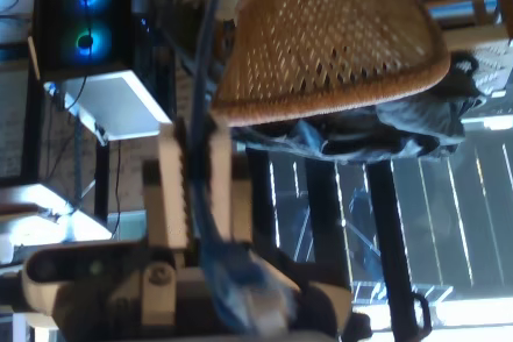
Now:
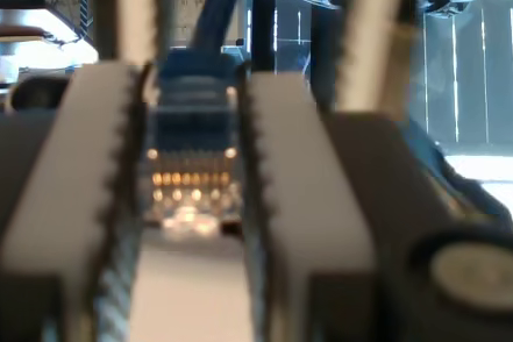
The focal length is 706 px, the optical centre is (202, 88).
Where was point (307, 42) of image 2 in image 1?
[305, 194]
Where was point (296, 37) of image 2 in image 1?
[293, 189]
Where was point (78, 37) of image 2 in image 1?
[73, 209]
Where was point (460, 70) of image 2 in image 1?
[462, 210]
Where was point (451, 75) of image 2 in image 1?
[455, 214]
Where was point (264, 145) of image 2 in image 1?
moved
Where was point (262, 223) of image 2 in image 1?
on the gripper
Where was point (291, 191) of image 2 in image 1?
moved
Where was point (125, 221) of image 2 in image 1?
on the gripper
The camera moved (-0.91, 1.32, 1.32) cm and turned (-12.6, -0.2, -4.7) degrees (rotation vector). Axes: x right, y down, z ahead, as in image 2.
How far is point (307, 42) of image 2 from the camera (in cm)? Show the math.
In image 1: (305, 194)
Lens distortion: small
Corrected for the turn = (305, 194) rotated by (12.6, 0.2, 4.7) degrees = (304, 46)
Shift in y = 46 - 42 = 4 px, too small to triangulate
Depth ~ 268.2 cm
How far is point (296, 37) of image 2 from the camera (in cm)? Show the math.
In image 1: (293, 189)
Lens distortion: small
Corrected for the turn = (293, 189) rotated by (12.6, 0.2, 4.7) degrees = (293, 40)
Shift in x = 293 - 296 = -3 px, too small to triangulate
Depth ~ 269.5 cm
